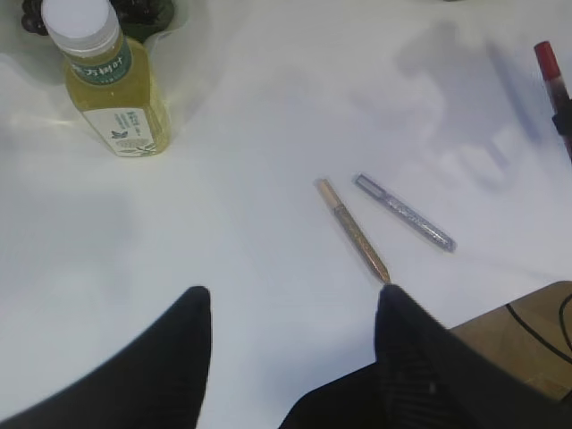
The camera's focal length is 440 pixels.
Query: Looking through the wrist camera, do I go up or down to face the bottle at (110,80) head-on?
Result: up
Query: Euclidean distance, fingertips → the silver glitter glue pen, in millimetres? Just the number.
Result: 374
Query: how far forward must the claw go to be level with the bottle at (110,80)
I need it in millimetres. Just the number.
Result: 211
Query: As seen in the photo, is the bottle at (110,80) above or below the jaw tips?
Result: above
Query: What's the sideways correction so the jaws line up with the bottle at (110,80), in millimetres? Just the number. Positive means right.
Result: -124
